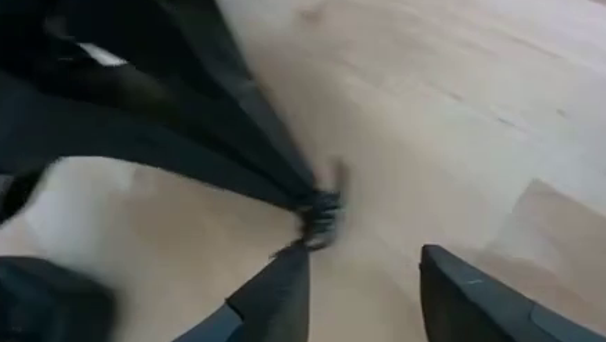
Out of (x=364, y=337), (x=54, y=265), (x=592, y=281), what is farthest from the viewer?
(x=54, y=265)

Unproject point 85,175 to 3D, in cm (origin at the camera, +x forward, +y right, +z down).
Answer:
(20.6, -9.6, 0.2)

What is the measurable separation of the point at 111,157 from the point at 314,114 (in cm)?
6.1

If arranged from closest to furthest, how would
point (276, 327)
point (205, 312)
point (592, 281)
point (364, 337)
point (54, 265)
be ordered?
point (276, 327) < point (592, 281) < point (364, 337) < point (205, 312) < point (54, 265)

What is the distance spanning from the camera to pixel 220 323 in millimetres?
68

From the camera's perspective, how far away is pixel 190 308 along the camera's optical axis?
160 mm

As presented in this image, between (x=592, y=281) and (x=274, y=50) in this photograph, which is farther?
(x=274, y=50)

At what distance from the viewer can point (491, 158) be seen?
113 millimetres

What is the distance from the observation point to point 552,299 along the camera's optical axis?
0.100m

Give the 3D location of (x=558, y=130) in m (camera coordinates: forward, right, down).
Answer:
(0.106, 0.062, -0.010)

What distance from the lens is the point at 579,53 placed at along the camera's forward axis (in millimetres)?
106

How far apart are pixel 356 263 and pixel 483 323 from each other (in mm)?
61

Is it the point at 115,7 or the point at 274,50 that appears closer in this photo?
the point at 115,7

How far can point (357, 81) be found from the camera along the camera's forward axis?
139mm

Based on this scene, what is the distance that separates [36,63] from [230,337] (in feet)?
0.303

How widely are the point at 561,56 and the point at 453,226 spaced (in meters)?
0.050

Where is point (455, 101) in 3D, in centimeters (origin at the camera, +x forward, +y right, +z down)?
(12.1, 4.2, -1.9)

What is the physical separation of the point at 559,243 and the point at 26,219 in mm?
231

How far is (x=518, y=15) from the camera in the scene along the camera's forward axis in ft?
0.380

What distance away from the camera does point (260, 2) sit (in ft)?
0.545

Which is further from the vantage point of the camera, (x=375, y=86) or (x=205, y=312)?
(x=205, y=312)

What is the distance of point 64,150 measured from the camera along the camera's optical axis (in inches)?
4.88
